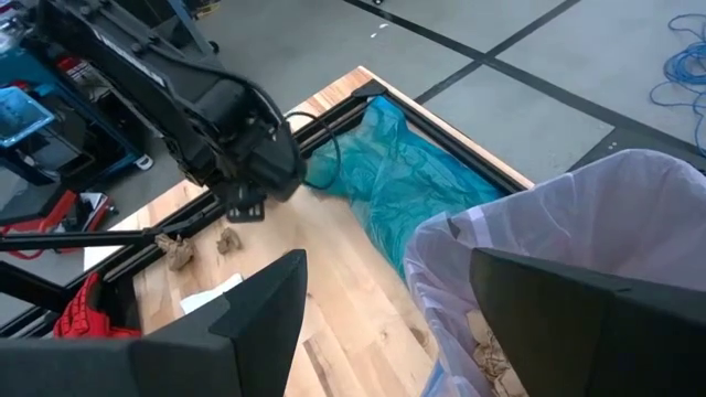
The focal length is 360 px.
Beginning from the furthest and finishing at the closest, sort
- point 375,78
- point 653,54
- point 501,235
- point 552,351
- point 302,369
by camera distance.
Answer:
1. point 653,54
2. point 375,78
3. point 302,369
4. point 501,235
5. point 552,351

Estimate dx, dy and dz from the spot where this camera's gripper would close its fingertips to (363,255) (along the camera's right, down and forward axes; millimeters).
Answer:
(3, 65, 438)

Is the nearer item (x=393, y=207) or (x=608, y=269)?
(x=608, y=269)

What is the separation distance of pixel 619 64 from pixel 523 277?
2.059 m

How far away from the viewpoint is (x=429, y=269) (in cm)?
26.2

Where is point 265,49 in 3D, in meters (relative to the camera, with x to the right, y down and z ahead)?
(-0.739, -1.253, 2.939)

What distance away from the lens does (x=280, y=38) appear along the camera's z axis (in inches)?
117.36

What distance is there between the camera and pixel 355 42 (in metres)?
2.552

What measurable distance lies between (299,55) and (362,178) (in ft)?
7.861

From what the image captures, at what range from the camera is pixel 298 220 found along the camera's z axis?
0.637 m

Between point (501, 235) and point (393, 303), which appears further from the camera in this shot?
point (393, 303)

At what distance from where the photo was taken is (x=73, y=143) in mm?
2178

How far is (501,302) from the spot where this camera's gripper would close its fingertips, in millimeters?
35

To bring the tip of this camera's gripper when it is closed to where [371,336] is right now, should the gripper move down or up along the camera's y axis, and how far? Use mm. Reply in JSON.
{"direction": "down", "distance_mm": 161}

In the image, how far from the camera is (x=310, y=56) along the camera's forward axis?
2.633 metres

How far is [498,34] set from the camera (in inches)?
81.73

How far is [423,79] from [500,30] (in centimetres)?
56.9

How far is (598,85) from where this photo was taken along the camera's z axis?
5.237 ft

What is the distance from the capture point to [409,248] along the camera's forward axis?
0.257 meters

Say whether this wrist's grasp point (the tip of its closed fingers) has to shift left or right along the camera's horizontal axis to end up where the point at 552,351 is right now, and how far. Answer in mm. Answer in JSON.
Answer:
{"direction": "right", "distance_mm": 26}

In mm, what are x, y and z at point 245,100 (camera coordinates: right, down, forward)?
(-120, -109, 390)

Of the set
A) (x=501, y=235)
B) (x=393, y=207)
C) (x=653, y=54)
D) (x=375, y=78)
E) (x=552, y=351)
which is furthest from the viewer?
(x=653, y=54)

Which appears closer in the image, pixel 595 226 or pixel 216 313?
pixel 216 313

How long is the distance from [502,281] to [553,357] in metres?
0.022

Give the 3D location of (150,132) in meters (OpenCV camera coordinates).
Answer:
(-1.510, -0.500, 2.621)

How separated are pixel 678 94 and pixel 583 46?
0.519m

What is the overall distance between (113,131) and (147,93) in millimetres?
2164
